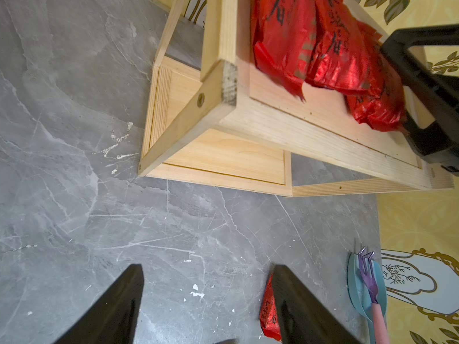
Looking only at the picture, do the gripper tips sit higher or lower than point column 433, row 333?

higher

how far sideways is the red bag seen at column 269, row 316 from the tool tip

4.3 inches to the right

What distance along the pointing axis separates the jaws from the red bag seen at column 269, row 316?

4.7 inches

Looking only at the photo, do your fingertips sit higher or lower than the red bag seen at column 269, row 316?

higher

